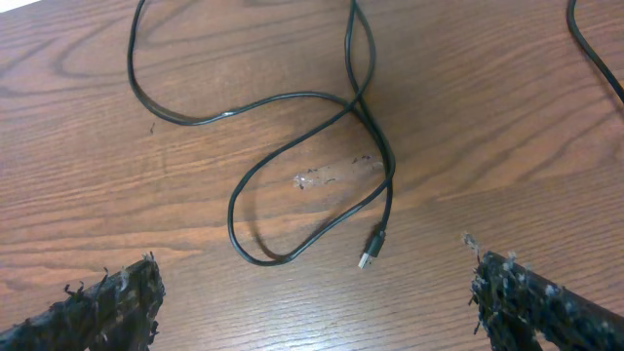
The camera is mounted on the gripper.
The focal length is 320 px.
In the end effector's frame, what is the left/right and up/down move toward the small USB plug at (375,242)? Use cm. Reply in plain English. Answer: It's 5.5 cm right and 9.0 cm down in the gripper's frame.
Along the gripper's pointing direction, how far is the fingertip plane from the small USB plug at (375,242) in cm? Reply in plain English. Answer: Still 14.5 cm.
